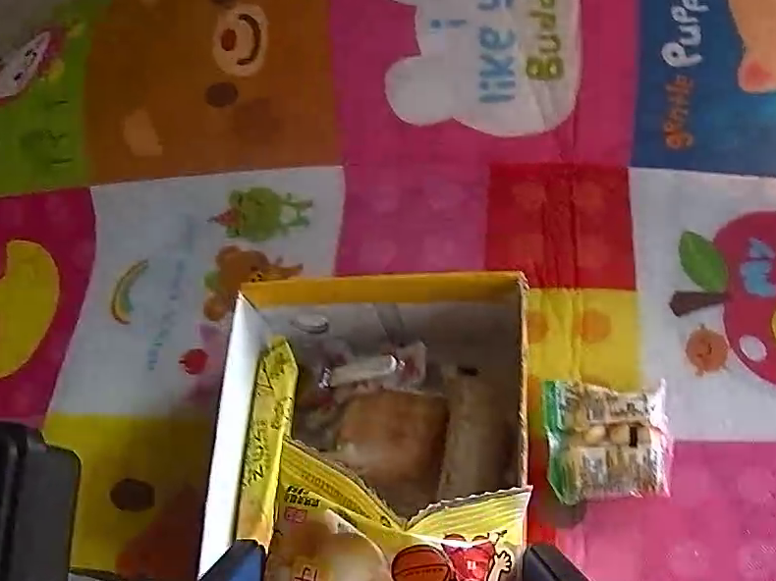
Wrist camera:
Q1. Planning a pinch grasp: is the small green-edged snack pack narrower than the 0.04 metres finger gap?
(A) Yes (B) No
A1. (B) No

Q2. Determine the distance from the small green-edged snack pack @ (609, 444) to the patchwork play mat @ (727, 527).
(A) 0.042 metres (B) 0.086 metres (C) 0.060 metres
A2. (B) 0.086 metres

Q3. what depth is the small green-edged snack pack at
(A) 0.405 metres (B) 0.204 metres
A3. (A) 0.405 metres

